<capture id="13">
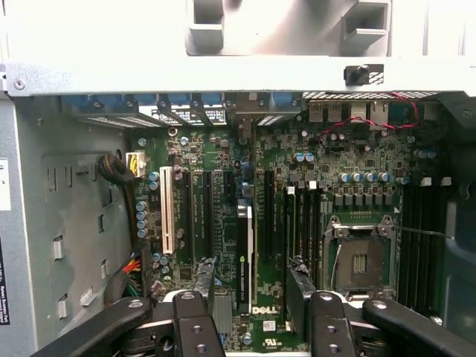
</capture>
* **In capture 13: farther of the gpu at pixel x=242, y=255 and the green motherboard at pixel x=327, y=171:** green motherboard
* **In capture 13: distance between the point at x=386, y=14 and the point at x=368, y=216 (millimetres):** 190
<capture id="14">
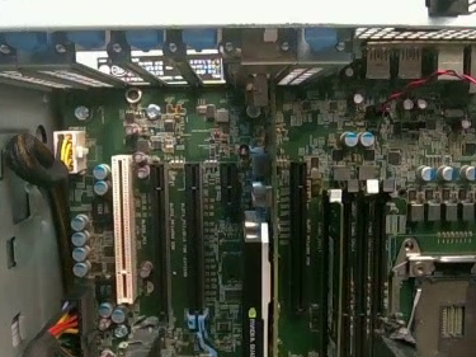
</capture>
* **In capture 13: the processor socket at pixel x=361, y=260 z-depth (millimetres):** 307
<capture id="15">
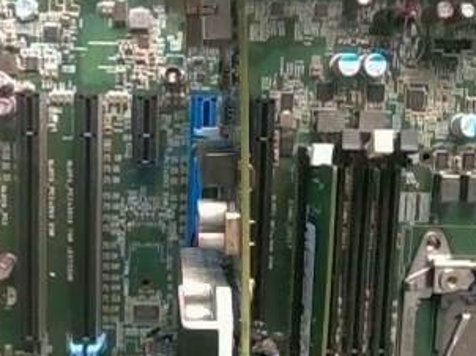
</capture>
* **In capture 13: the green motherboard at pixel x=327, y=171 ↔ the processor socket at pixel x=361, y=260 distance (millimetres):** 102
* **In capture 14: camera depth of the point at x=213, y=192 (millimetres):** 298
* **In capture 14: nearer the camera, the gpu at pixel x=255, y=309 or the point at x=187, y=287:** gpu at pixel x=255, y=309
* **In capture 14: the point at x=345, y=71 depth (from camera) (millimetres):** 279
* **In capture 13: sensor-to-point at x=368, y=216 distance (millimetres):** 303
